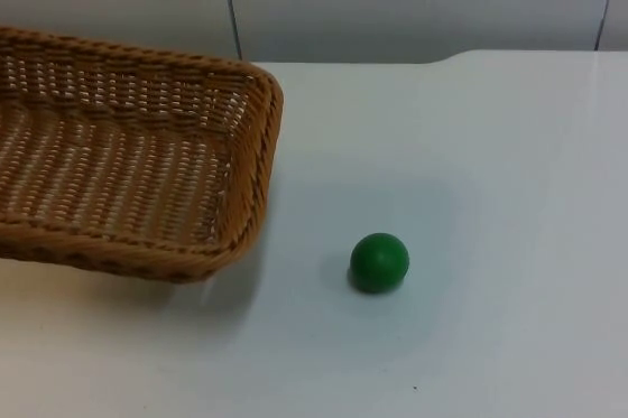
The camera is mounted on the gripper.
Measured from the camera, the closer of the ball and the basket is the ball.
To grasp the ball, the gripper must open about 0.04m.
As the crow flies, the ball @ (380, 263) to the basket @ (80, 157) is 0.28m.
